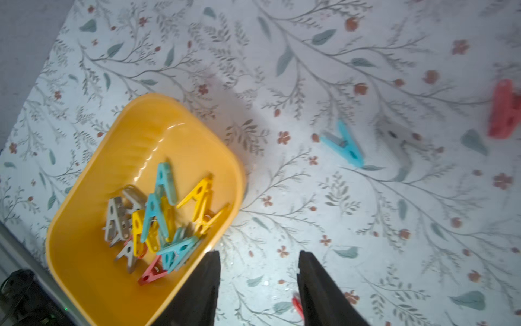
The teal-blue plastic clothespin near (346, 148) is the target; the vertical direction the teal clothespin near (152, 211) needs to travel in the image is up.
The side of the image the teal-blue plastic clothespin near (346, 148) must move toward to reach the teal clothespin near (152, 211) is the left.
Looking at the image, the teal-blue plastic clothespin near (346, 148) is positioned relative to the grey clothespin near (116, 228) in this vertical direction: up.
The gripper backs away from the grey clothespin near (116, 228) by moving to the right.
